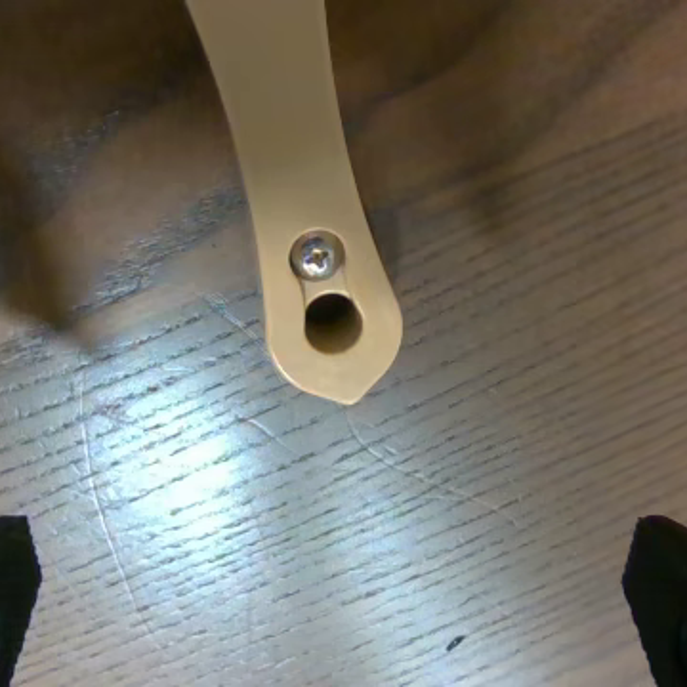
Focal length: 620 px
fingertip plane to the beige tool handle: 33 millimetres.
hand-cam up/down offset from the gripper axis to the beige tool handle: Up 26 millimetres.
